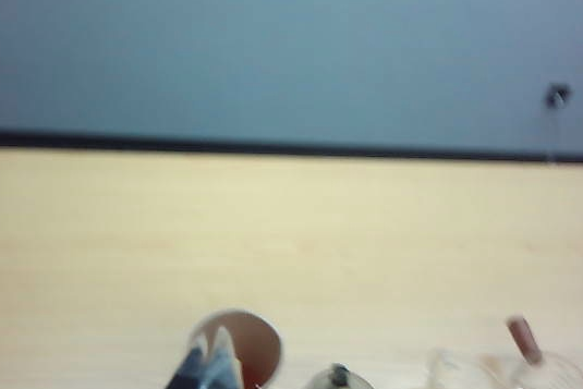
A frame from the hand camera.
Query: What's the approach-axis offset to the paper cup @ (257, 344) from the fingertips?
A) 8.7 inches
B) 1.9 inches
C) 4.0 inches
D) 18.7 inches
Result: A
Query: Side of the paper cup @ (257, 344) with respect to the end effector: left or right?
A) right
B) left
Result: A
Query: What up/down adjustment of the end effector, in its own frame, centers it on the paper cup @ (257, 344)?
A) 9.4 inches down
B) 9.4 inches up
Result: A
